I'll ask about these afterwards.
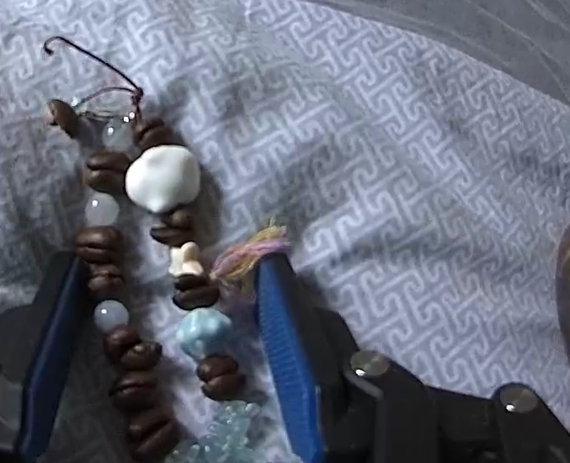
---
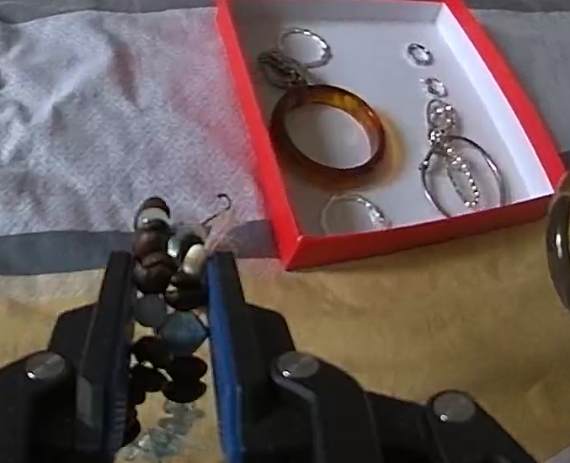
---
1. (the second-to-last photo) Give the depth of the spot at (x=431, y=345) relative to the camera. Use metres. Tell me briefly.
Approximately 0.116 m.
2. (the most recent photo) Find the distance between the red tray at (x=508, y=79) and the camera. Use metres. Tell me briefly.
I'd estimate 0.354 m.
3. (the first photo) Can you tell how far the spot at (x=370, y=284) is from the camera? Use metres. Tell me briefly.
0.117 m, roughly.
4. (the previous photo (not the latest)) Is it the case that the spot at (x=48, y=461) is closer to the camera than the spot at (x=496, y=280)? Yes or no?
Yes.
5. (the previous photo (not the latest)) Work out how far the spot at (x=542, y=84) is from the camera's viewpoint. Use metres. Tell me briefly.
Around 0.181 m.
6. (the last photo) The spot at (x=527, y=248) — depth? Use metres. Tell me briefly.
0.325 m.
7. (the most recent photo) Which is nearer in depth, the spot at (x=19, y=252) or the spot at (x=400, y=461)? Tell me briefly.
Should be the spot at (x=400, y=461).
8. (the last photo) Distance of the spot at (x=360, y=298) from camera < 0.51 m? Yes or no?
Yes.
